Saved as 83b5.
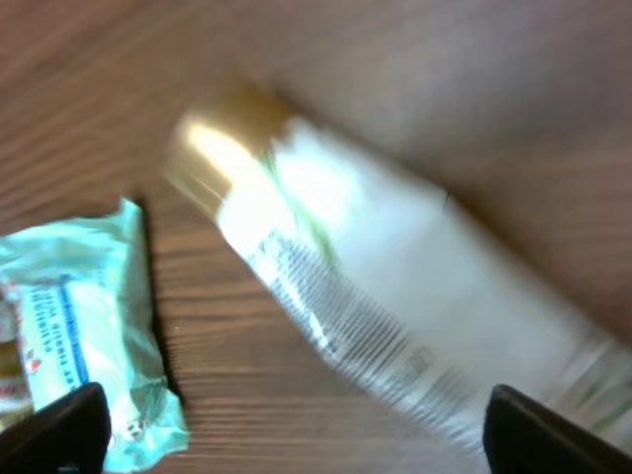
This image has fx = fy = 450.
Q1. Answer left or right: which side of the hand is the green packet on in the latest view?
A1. Left.

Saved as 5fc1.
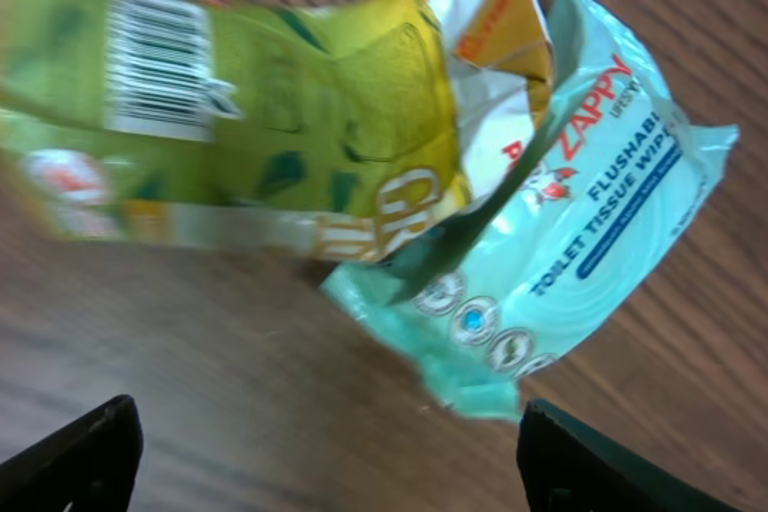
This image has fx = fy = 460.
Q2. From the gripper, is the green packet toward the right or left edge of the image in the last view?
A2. Right.

